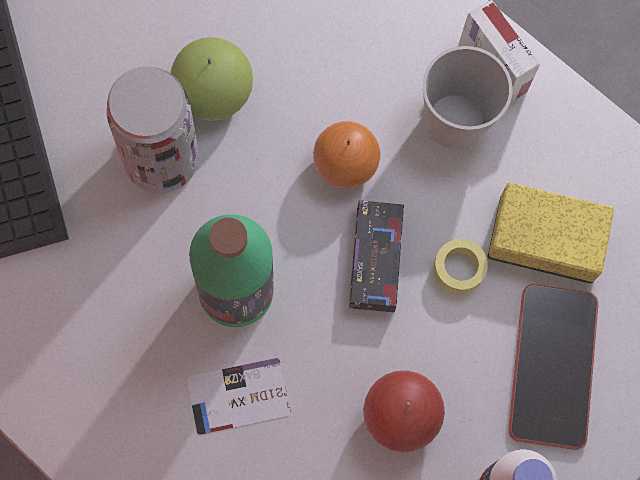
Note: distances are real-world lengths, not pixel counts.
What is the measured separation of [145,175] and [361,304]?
228 mm

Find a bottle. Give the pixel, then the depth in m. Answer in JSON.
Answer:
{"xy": [233, 269], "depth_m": 1.033}

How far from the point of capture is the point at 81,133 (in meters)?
1.22

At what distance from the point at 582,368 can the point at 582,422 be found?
4.9 centimetres

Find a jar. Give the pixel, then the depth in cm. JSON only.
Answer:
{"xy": [153, 129], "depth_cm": 107.1}

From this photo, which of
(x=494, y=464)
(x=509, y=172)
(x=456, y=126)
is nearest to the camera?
(x=494, y=464)

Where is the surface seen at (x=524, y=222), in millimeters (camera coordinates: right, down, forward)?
(187, -16, 1167)

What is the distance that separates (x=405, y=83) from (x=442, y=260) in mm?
187

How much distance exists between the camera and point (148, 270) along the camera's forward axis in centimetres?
118.4

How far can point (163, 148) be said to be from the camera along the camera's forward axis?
1092 mm

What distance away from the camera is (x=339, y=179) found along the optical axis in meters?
1.17

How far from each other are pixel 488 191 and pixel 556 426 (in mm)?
231

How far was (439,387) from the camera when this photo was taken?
3.807ft

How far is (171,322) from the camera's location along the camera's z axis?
1.17 m

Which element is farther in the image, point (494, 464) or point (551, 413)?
point (551, 413)

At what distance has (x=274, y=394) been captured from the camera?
1.15 meters

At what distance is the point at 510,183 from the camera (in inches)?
46.37

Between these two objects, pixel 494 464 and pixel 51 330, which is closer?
pixel 494 464

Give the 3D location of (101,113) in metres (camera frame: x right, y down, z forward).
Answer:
(-0.210, -0.122, 1.226)
